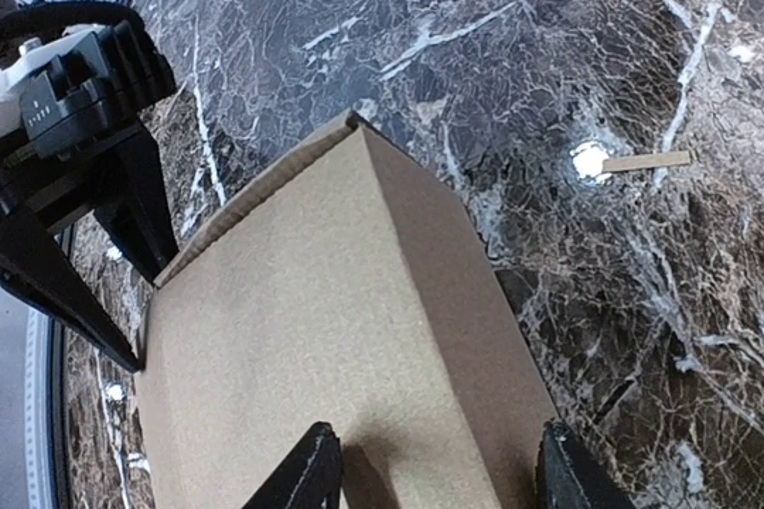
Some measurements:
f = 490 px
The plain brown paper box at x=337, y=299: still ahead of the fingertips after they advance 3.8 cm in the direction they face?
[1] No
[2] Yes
[1]

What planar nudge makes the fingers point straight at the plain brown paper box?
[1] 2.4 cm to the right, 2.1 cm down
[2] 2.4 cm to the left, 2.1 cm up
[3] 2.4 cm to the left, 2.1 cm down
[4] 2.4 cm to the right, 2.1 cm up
[2]

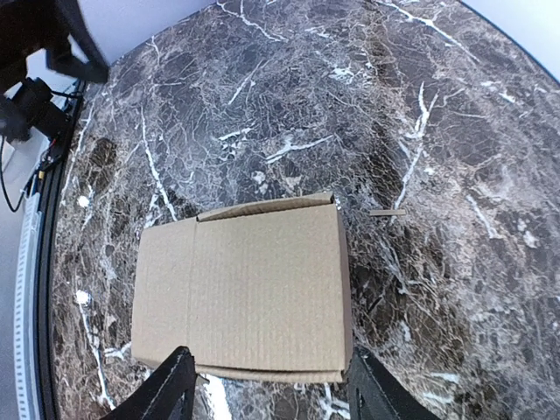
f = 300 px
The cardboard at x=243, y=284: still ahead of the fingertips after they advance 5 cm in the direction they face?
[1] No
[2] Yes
[2]

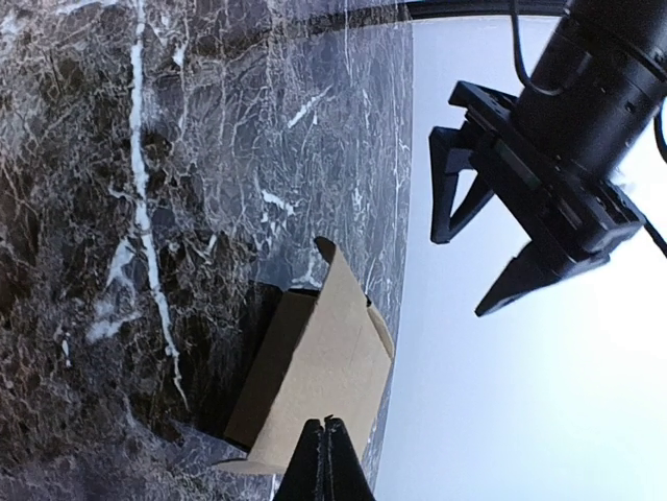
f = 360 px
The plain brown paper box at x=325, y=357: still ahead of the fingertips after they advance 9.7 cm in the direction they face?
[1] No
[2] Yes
[1]

